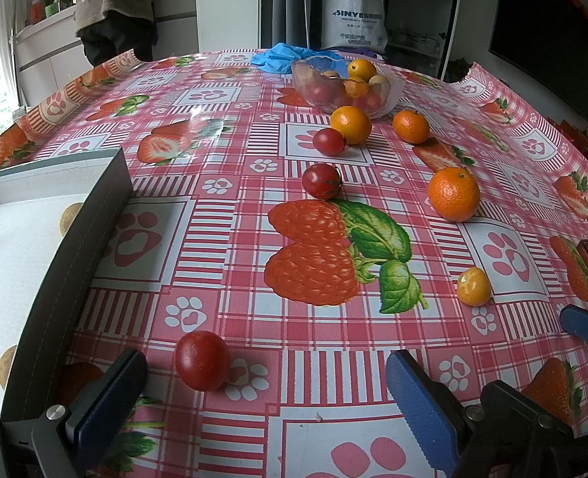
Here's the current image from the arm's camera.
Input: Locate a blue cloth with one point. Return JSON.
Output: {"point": [287, 54]}
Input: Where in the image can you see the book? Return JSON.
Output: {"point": null}
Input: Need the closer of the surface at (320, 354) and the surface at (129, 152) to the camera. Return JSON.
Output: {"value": "surface at (320, 354)"}
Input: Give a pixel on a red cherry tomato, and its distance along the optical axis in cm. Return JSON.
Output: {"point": [201, 359], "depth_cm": 9.2}
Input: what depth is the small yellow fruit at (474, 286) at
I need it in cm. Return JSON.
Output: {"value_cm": 13.0}
